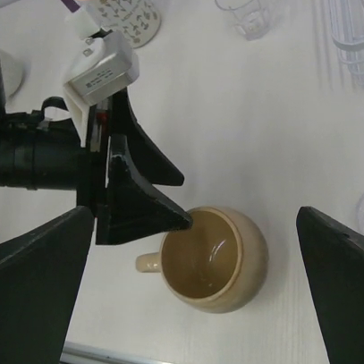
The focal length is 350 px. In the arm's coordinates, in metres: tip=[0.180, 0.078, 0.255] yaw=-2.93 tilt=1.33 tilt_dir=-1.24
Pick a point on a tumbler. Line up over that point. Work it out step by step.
Tumbler: at (240, 1)
Spot straight below the gripper: (304, 276)
Gap right in the picture ≈ -0.032 m
Gap up in the picture ≈ 0.346 m
Picture right, in the arm's axes = (cos(yaw), sin(yaw)) = (cos(-2.93), sin(-2.93)) = (-0.978, -0.210)
Picture up, in the arm's axes = (-sin(yaw), cos(yaw)) = (0.210, -0.978)
Move = gap right × picture right + gap up × picture up = -0.032 × (-0.978, -0.210) + 0.346 × (0.210, -0.978) = (0.104, -0.332) m
Target = tip + move = (0.180, 0.078) + (0.104, -0.332) = (0.284, -0.254) m
Distance to move = √(0.104² + (-0.332)²) = 0.348 m
Lined up already (within 0.02 m)? 0.348 ≥ 0.02, so no
